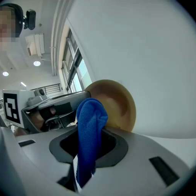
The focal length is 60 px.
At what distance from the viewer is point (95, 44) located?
608 mm

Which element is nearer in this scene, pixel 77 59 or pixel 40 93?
pixel 40 93

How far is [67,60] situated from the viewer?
2.832 m

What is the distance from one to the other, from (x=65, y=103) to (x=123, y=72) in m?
0.561

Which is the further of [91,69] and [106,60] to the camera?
[91,69]

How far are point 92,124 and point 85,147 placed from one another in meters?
0.036

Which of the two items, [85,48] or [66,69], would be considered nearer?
[85,48]

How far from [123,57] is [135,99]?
0.391 m

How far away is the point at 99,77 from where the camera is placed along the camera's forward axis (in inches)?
29.25

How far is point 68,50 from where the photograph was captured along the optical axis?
7.957ft

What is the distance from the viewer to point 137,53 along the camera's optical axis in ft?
1.145

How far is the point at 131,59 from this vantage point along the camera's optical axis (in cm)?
40.6

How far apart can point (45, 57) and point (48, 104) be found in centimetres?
495.8

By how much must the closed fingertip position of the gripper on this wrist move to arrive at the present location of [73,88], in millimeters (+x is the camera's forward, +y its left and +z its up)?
(2460, 1125, 501)

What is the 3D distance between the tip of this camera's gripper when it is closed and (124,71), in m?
0.555

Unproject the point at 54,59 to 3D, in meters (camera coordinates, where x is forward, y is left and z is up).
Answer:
(2.740, 2.793, 2.609)

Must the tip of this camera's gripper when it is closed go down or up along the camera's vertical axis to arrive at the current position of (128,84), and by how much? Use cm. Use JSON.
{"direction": "up", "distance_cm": 17.1}

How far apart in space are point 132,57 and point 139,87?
251 millimetres

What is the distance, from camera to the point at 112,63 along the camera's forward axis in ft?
1.803

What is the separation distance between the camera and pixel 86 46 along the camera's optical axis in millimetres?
746

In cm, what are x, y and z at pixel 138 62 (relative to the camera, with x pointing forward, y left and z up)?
(37.5, -32.3, 27.8)

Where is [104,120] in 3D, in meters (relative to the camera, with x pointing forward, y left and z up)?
(0.089, -0.011, -0.036)

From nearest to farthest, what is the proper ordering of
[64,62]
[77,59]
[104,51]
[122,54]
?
[122,54], [104,51], [77,59], [64,62]

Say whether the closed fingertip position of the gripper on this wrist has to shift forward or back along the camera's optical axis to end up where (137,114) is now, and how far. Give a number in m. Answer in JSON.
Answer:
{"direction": "forward", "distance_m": 0.380}

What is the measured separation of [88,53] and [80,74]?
112.5cm

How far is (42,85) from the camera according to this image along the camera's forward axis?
3.150m

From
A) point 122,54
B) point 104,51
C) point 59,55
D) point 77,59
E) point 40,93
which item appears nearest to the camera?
point 40,93
